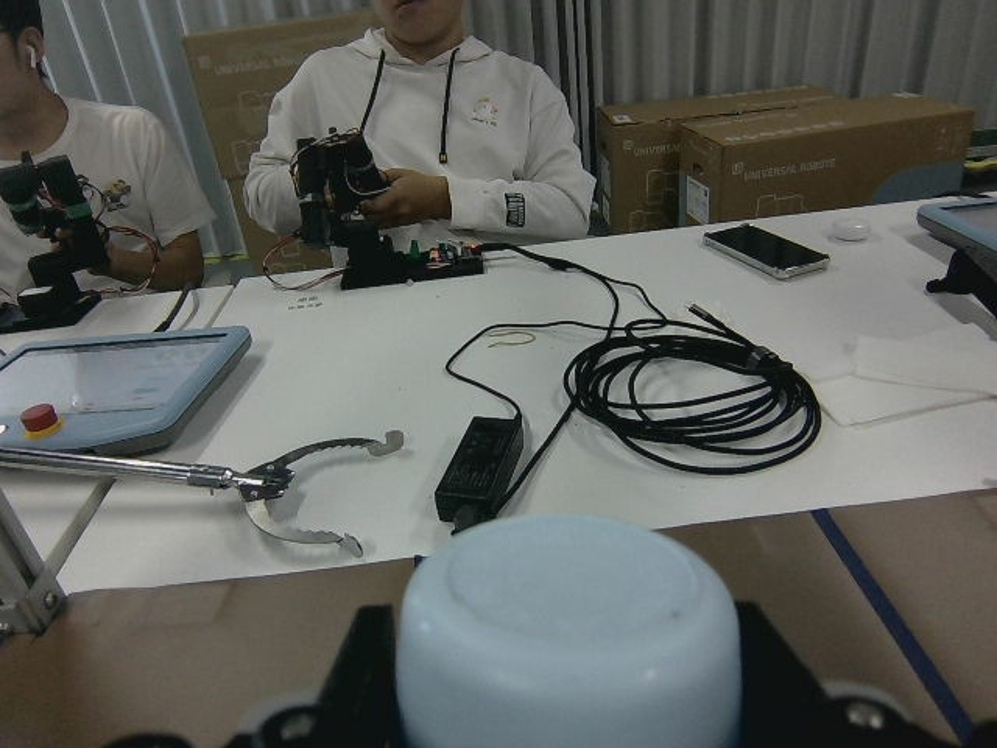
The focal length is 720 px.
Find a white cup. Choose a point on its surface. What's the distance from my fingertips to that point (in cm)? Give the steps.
Where the fingertips would meet: pixel (554, 634), depth ≈ 16.0 cm
White cup: pixel (580, 631), depth ≈ 12.3 cm
Forward = object depth - fingertip depth = 12.3 - 16.0 = -3.7 cm
Right of the fingertips ≈ 0.2 cm
Down from the fingertips ≈ -1.4 cm
Straight-line distance = sqrt(forward^2 + right^2 + down^2) = sqrt((-3.7)^2 + 0.2^2 + (-1.4)^2) = 4.0 cm
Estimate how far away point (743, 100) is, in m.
2.906
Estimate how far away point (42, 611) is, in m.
0.404
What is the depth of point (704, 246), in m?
0.986
